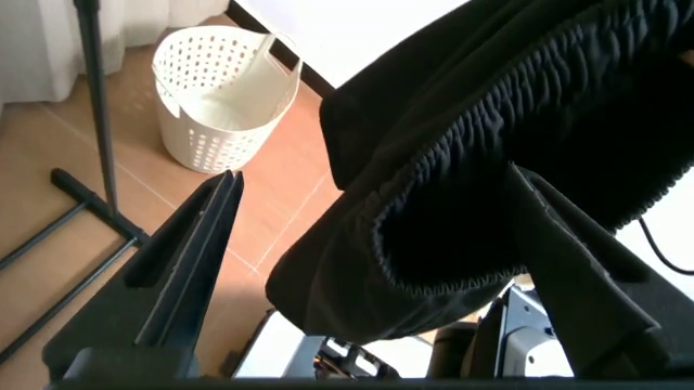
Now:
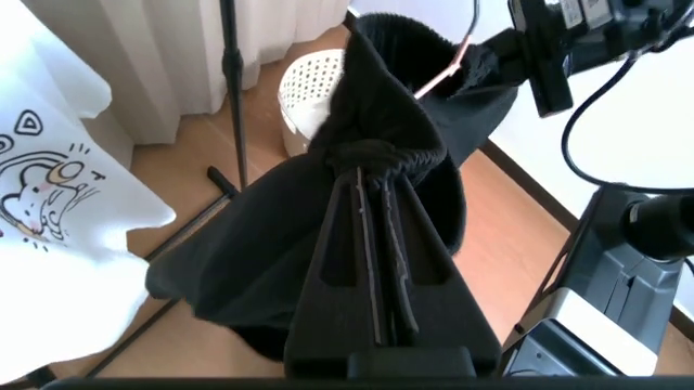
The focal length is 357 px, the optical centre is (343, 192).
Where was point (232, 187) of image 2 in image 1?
[92, 195]
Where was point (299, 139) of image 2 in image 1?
[185, 124]
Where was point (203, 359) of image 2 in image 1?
out of view
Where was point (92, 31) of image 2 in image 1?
out of view
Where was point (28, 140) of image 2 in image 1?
out of view
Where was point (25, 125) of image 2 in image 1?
out of view
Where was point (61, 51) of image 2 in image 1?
out of view
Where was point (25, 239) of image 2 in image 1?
out of view
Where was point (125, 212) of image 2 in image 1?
out of view
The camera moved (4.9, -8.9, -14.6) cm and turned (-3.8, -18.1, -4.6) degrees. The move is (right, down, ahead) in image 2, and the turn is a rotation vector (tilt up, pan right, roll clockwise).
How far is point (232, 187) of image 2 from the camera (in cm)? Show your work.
Same point in image 1: (92, 195)
Lens distortion: small
Without the rotation = (92, 195) rotated by (3.8, 18.1, 4.6) degrees = (235, 159)
Shift in y = 159 - 187 = -28 px
Pixels from centre = 159 - 192 = -33 px
Depth = (focal length * move down - pixels from centre * move ahead) / shift = (357 * (-8.9) - (-33) * (-14.6)) / (-28) = (-3177.3 - 481.8) / (-28) = -3659.1 / (-28) = 130.7 cm
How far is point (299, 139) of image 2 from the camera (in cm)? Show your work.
Same point in image 1: (185, 124)
Lens distortion: small
Without the rotation = (185, 124) rotated by (3.8, 18.1, 4.6) degrees = (312, 98)
Shift in y = 98 - 139 = -41 px
Pixels from centre = 98 - 192 = -94 px
Depth = (focal length * move down - pixels from centre * move ahead) / shift = (357 * (-8.9) - (-94) * (-14.6)) / (-41) = (-3177.3 - 1372.4) / (-41) = -4549.7 / (-41) = 111.0 cm
